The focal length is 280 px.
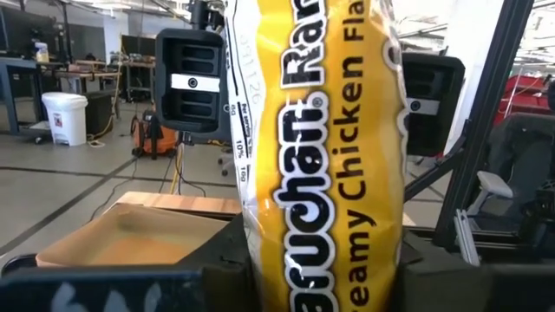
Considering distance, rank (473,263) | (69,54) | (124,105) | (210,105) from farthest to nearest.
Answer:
(124,105) > (69,54) > (473,263) > (210,105)

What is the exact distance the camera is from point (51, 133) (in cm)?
353.2

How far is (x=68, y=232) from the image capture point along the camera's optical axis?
1.956 meters

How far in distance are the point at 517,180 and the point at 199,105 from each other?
1.738 m

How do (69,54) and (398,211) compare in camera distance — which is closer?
(398,211)

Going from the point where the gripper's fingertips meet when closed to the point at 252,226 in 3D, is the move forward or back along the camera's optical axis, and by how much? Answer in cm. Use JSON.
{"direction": "back", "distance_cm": 4.5}

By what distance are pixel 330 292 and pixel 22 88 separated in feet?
16.594

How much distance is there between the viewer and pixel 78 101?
3509mm

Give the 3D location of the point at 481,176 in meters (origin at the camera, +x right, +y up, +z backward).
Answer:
(0.997, -0.086, -1.374)

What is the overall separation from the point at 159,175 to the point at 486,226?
2.953 m

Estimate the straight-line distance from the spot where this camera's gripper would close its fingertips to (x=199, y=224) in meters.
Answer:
0.491

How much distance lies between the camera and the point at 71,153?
10.949ft

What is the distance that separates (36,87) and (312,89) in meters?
4.915

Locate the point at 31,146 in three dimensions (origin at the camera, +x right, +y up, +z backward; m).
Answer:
(-3.021, 0.147, -3.381)

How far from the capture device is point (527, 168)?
1.382 m

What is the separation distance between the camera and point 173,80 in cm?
17.1

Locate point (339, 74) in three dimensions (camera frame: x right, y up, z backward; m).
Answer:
(0.011, 0.016, -0.052)

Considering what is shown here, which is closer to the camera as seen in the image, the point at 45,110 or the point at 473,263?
the point at 473,263

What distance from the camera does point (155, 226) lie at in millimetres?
563

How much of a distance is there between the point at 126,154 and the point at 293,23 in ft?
13.065

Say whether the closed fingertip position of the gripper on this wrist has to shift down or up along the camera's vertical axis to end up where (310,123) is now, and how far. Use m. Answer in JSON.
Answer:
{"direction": "up", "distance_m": 0.026}

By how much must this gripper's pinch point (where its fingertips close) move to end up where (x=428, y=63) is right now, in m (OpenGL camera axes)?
(0.076, 0.074, -0.052)

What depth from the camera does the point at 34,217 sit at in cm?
207.1

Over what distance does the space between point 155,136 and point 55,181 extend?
111.2 cm

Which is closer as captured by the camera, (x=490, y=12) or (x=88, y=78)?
(x=490, y=12)

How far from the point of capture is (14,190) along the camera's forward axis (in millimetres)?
2410

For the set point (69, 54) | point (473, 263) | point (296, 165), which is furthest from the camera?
point (69, 54)
